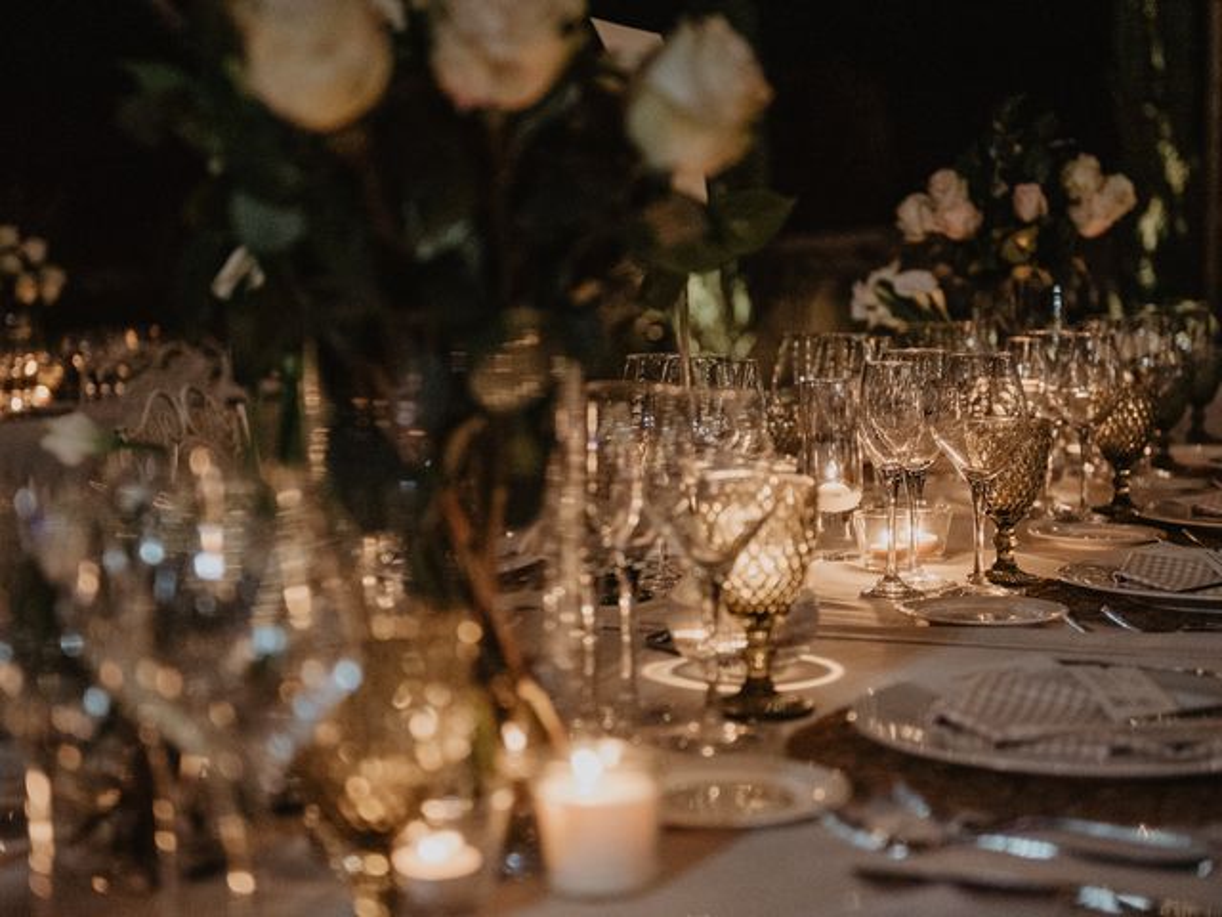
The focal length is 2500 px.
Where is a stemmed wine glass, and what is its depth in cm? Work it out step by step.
Pixel: (705, 528)
Edges: (694, 390), (720, 749)
Size in the image = sqrt((720 - 694)^2 + (749 - 390)^2) = 360 px
Physical size: about 22.0 cm
Depth = focal length * physical size / size in the image = 2500 * 22.0 / 360 = 152.8 cm
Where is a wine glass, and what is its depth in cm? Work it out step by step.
Pixel: (220, 627)
Edges: (182, 470), (254, 887)
Size in the image = sqrt((254 - 182)^2 + (887 - 470)^2) = 423 px
Physical size: about 21.5 cm
Depth = focal length * physical size / size in the image = 2500 * 21.5 / 423 = 127.1 cm
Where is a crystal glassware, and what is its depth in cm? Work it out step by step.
Pixel: (772, 595)
Edges: (753, 719), (789, 474)
Size in the image = sqrt((789 - 753)^2 + (719 - 474)^2) = 248 px
Physical size: about 15.5 cm
Depth = focal length * physical size / size in the image = 2500 * 15.5 / 248 = 156.2 cm
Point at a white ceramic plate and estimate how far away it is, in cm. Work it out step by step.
Pixel: (747, 791)
Edges: (663, 793), (850, 789)
Size in the image = sqrt((850 - 663)^2 + (793 - 789)^2) = 187 px
Physical size: about 10.5 cm
Depth = focal length * physical size / size in the image = 2500 * 10.5 / 187 = 140.4 cm
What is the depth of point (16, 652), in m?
1.339
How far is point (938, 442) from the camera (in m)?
1.948
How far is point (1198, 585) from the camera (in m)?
1.917
